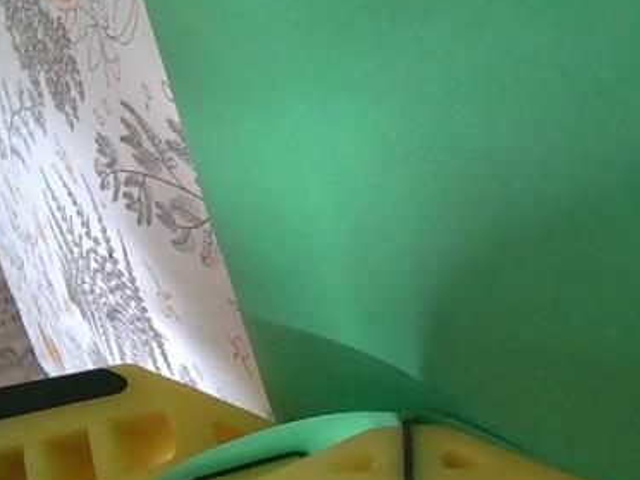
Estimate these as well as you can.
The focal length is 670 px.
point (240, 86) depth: 11 cm.
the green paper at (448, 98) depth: 7 cm.
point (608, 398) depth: 6 cm.
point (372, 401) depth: 11 cm.
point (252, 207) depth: 12 cm.
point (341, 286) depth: 10 cm.
